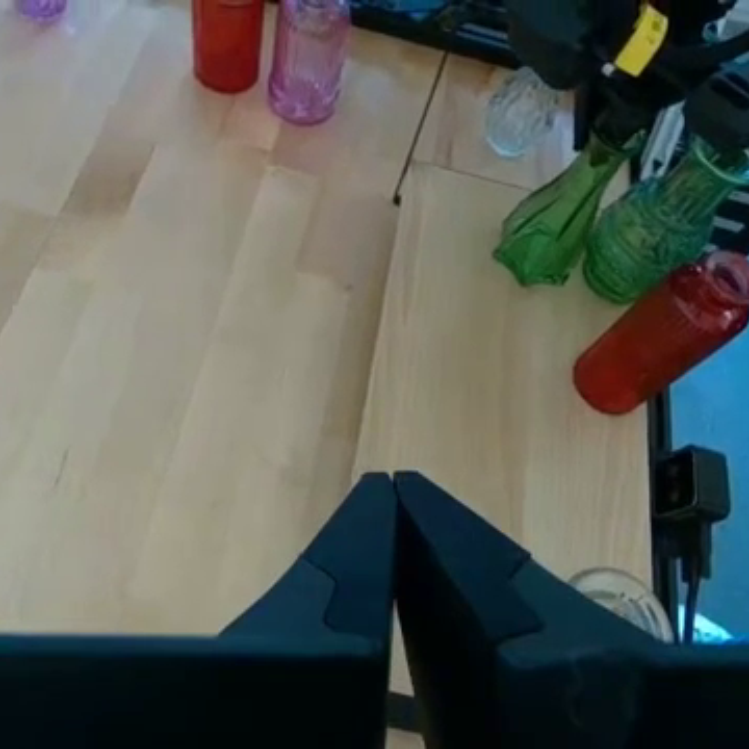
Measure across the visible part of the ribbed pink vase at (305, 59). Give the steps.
Actual size ≈ 5.8 cm
Edges: (274, 56), (342, 64)
Size in pixels = √((342 - 274)² + (64 - 56)²) = 68 px
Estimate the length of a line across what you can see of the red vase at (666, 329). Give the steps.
Actual size ≈ 5.0 cm
Edges: (644, 298), (693, 366)
Size in pixels = √((693 - 644)² + (366 - 298)²) = 84 px
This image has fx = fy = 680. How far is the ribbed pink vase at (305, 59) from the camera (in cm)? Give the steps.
Distance = focal length × actual size / size in pixels = 680 × 5.8 / 68 = 58.0 cm
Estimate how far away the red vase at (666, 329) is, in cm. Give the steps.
Distance = focal length × actual size / size in pixels = 680 × 5.0 / 84 = 40.5 cm
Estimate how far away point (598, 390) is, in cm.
45.6
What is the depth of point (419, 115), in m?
0.631
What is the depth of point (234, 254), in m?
0.530
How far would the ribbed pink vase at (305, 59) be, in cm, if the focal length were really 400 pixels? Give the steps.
Distance = focal length × actual size / size in pixels = 400 × 5.8 / 68 = 34.1 cm
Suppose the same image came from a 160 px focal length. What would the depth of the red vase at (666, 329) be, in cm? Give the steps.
Distance = focal length × actual size / size in pixels = 160 × 5.0 / 84 = 9.5 cm
